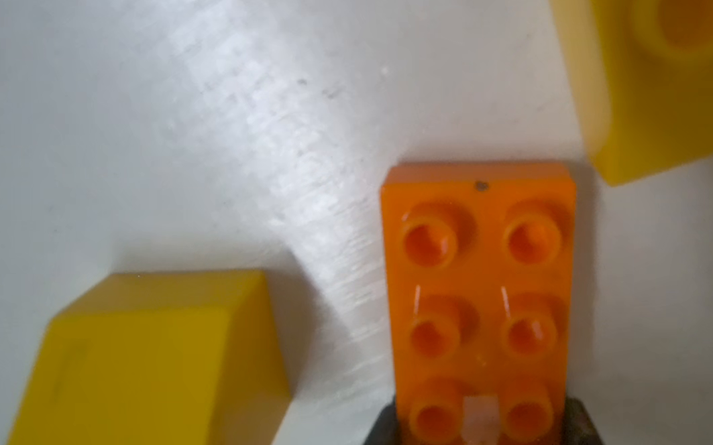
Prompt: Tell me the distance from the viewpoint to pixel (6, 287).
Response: The estimated depth of pixel (6, 287) from the camera is 107 millimetres.

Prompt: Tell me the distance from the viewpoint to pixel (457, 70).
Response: The estimated depth of pixel (457, 70) from the camera is 74 millimetres.

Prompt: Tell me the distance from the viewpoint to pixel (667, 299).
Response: The estimated depth of pixel (667, 299) from the camera is 85 millimetres.

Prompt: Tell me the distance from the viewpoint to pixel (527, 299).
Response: The estimated depth of pixel (527, 299) from the camera is 74 millimetres.

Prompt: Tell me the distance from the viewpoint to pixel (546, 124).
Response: The estimated depth of pixel (546, 124) from the camera is 75 millimetres.

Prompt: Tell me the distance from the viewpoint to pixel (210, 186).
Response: The estimated depth of pixel (210, 186) from the camera is 92 millimetres.

